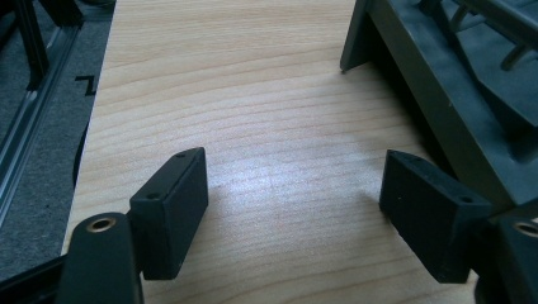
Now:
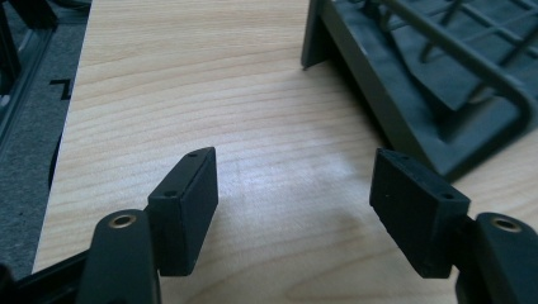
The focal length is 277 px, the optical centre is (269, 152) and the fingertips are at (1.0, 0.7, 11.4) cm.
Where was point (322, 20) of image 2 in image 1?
[371, 18]
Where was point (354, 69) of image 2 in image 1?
[407, 74]
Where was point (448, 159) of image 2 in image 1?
[525, 184]
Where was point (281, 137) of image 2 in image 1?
[318, 150]
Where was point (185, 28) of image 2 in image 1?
[213, 27]
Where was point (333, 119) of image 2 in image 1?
[376, 130]
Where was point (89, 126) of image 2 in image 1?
[112, 133]
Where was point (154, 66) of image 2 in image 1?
[180, 68]
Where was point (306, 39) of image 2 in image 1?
[348, 39]
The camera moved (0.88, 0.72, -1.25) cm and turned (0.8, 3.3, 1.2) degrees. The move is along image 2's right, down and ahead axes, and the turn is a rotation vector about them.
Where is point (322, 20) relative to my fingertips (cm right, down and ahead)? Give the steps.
Same point in image 1: (371, 18)
Lens distortion: small
Without the rotation = (371, 18) rotated by (-0.8, -3.3, -1.2) degrees = (350, 23)
Disparity in x = 350 - 322 = 28 px
Pixels from centre = 350 - 269 = 81 px
Depth = (focal length · move right - pixels from centre · move ahead) / disparity = (277 · 0.88 - 81 · (-1.25)) / 28 = (243.76 - (-101.25)) / 28 = 345.01 / 28 = 12.3 cm
Right of the camera = (x - centre x) · depth / focal length = (322 - 269) · 12.3 / 277 = 2.4 cm
Down from the camera = (y - centre y) · depth / focal length = (20 - 152) · 12.3 / 277 = -5.9 cm
Offset = (right, down, depth) - fingertips = (2.4, -5.9, 12.3) - (1.0, 0.7, 11.4) = (1.4, -6.6, 0.9) cm
If I closed now, would that point be between the fingertips? no
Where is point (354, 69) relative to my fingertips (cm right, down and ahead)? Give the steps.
Same point in image 1: (407, 74)
Lens distortion: small
Without the rotation = (407, 74) rotated by (-0.8, -3.3, -1.2) degrees = (386, 78)
Disparity in x = 386 - 354 = 32 px
Pixels from centre = 386 - 269 = 117 px
Depth = (focal length · move right - pixels from centre · move ahead) / disparity = (277 · 0.88 - 117 · (-1.25)) / 32 = (243.76 - (-146.25)) / 32 = 390.01 / 32 = 12.2 cm
Right of the camera = (x - centre x) · depth / focal length = (354 - 269) · 12.2 / 277 = 3.7 cm
Down from the camera = (y - centre y) · depth / focal length = (69 - 152) · 12.2 / 277 = -3.7 cm
Offset = (right, down, depth) - fingertips = (3.7, -3.7, 12.2) - (1.0, 0.7, 11.4) = (2.7, -4.4, 0.8) cm
If I closed now, would that point be between the fingertips? no
